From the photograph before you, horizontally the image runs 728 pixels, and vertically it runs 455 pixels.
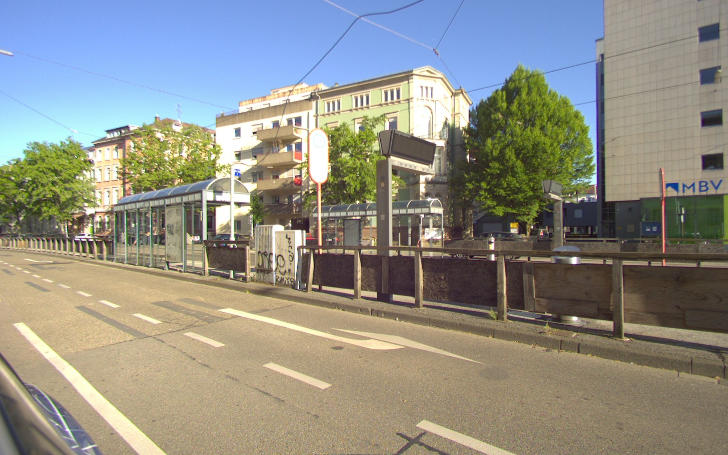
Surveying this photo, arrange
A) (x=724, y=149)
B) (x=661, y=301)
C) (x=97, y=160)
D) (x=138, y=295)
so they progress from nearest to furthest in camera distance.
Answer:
(x=661, y=301) < (x=138, y=295) < (x=724, y=149) < (x=97, y=160)

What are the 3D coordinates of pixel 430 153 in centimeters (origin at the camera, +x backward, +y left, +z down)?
(-813, -155, -153)

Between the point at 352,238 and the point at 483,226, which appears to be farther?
the point at 483,226

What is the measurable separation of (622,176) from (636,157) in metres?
1.76

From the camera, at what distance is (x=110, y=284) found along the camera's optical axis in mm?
10876

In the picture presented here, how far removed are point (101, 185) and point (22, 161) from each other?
9.78 meters

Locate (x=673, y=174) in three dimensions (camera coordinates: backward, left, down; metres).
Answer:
(-30.73, -25.58, -4.08)

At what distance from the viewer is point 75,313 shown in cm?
705

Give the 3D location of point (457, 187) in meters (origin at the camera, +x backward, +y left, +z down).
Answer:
(-32.33, -8.45, -3.18)

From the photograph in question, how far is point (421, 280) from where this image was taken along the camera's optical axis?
638cm

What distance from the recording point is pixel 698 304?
13.6 feet

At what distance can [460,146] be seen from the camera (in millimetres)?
40494

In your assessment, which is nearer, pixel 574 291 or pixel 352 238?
pixel 574 291

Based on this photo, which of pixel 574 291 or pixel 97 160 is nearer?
pixel 574 291

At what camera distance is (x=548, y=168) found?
31.6m

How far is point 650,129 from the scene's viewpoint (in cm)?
3174

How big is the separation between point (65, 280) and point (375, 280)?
10919 mm

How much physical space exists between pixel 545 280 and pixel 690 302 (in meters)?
1.50

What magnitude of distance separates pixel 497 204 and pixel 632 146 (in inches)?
535

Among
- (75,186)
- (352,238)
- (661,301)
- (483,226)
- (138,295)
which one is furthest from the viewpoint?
(75,186)

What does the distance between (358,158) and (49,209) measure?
4948 centimetres

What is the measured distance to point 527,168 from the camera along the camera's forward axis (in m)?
30.7

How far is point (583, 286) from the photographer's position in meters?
4.87
